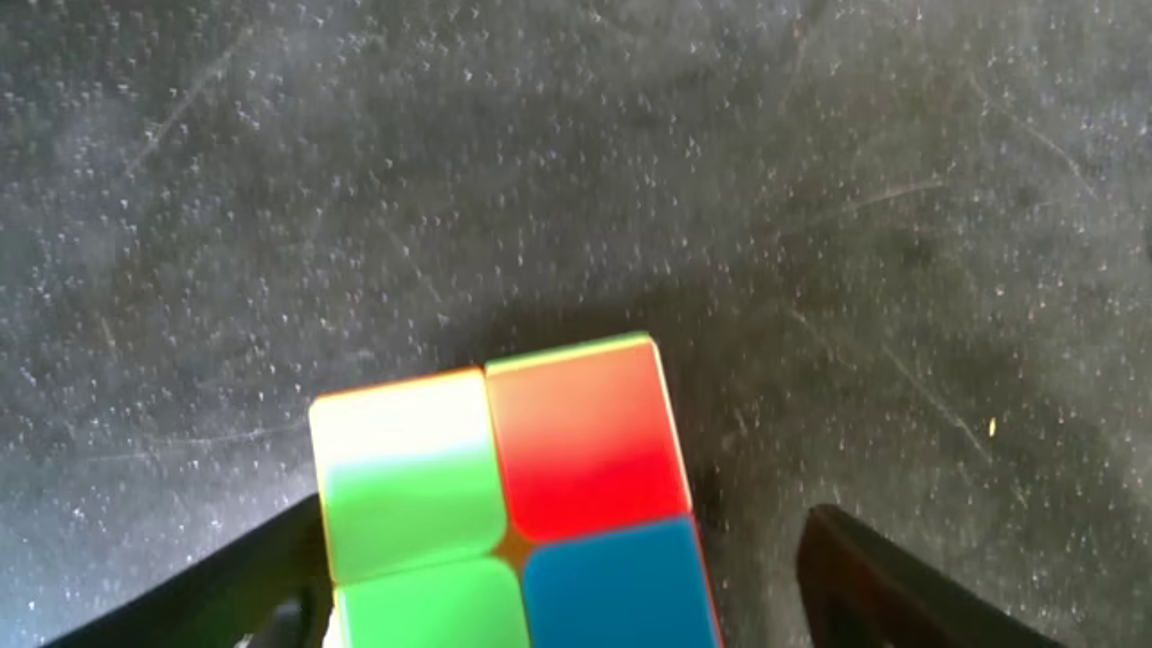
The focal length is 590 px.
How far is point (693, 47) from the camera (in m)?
0.149
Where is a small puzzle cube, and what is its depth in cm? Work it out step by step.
Location: (510, 528)
Edge pixels: (329, 557), (686, 487)
Size in the image = √((686 - 329)² + (557 - 487)²) = 364 px
Real size ≈ 5.1 cm
Distance = focal length × real size / size in the image = 590 × 5.1 / 364 = 8.3 cm
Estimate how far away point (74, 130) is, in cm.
14.2
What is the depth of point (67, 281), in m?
0.136
